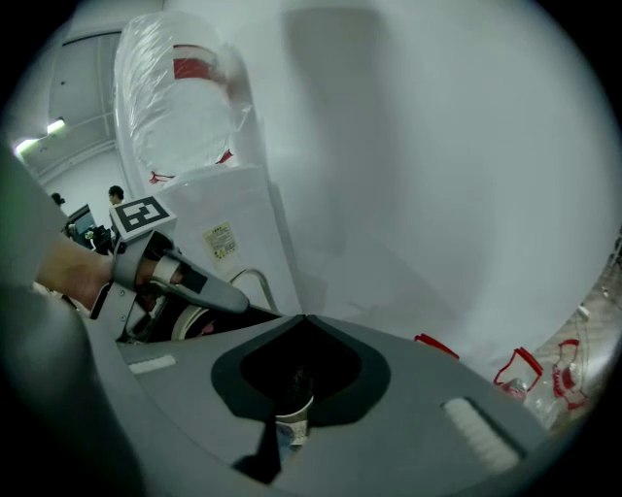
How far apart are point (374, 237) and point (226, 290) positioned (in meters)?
0.273

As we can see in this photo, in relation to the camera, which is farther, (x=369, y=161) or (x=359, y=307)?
(x=359, y=307)

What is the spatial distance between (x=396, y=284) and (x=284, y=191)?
1.163 feet

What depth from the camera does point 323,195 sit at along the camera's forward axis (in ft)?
0.985

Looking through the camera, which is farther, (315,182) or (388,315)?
(388,315)

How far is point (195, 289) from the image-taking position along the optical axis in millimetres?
114

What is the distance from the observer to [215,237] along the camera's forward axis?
0.251 meters

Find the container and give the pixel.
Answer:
(175,325)

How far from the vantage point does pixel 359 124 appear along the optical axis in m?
0.192

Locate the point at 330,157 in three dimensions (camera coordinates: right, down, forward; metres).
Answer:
(0.037, -0.168, 0.248)

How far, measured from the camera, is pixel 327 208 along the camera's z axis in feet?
1.022

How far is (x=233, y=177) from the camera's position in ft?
0.828

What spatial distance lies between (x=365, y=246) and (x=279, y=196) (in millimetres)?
246

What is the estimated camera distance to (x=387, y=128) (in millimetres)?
176

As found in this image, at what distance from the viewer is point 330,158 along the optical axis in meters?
0.249

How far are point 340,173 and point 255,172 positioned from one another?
18.2 centimetres

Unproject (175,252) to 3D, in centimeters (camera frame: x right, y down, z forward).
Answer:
(-13.6, 0.6, 11.6)

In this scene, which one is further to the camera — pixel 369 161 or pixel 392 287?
pixel 392 287
